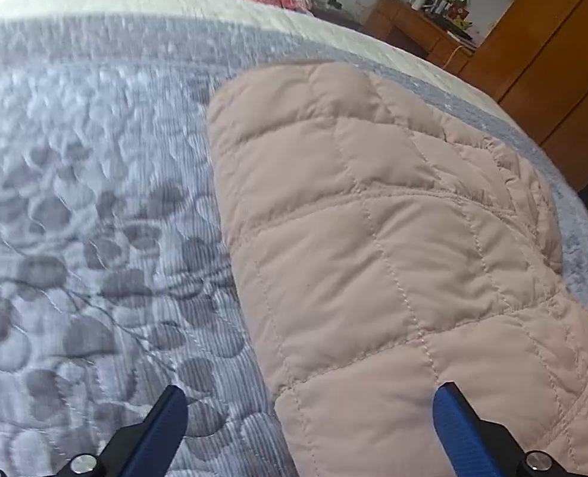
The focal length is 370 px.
Query: Estimate the distance that separates pixel 371,12 and the folded beige padded jacket at 394,265. Use cm.
Result: 315.1 centimetres
Query: What's the distance from my viewpoint to the folded beige padded jacket at 394,265? Use cm.
Result: 13.8 centimetres
Query: Are the camera and pixel 177,111 separated by more than 59 centimetres?
Result: no
Query: how far is it pixel 274,34 to pixel 356,185
Use cm.
Result: 39.2 centimetres
Query: Checking: how far is pixel 274,34 from my camera right now? Use cm.
Result: 44.7 centimetres
Query: Camera distance of pixel 507,220? Use cm.
Result: 16.7 centimetres
Query: At what distance from the camera does pixel 371,12 appear? Use cm.
Result: 258.0 centimetres
Query: Looking at this photo, what's the depth of pixel 297,199? Use cm.
Result: 16.1 centimetres
